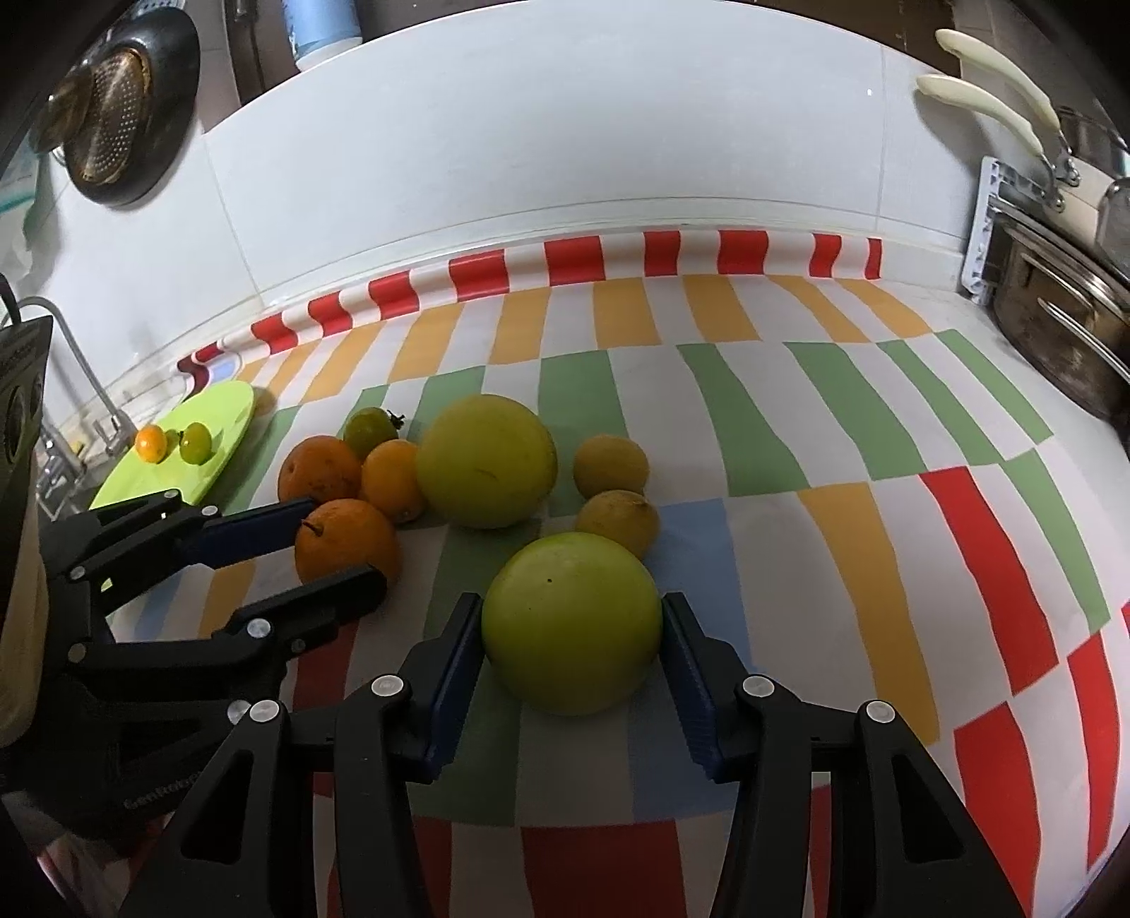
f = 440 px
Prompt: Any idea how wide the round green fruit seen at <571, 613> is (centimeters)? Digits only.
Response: 4.3

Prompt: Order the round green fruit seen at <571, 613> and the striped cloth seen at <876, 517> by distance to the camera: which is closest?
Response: round green fruit

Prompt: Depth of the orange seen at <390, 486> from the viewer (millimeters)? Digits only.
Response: 157

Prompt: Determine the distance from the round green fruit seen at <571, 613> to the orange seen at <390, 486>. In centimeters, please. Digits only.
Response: 9.9

